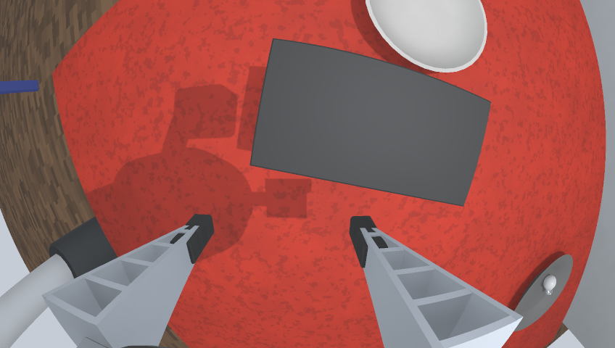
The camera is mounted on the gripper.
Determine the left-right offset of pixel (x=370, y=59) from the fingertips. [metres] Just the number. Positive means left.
-0.040
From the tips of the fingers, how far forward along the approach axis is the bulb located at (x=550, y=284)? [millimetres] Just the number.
46
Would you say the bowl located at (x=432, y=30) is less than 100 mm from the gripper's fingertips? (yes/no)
no
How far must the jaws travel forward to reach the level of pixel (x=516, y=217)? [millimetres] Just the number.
77
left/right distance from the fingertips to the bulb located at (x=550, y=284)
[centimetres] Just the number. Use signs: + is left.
-38.7
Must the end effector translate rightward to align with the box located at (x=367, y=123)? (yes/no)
yes
